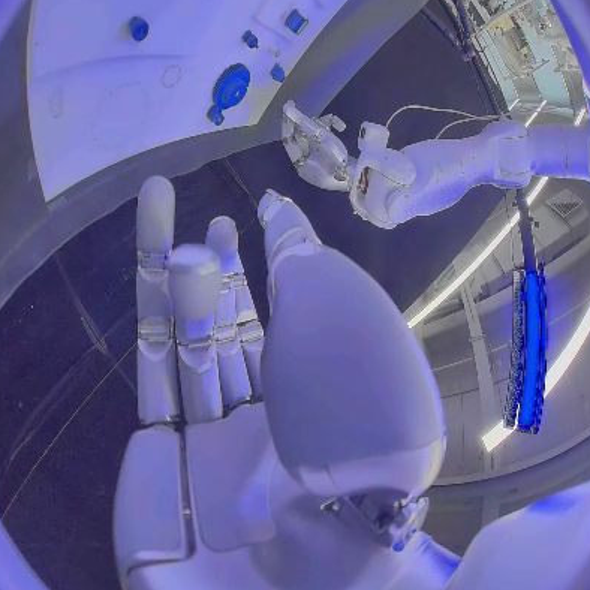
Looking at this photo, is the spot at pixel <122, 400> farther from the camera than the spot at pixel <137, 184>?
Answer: yes
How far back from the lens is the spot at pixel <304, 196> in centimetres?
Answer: 105.5 cm
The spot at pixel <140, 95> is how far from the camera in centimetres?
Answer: 12.3 cm
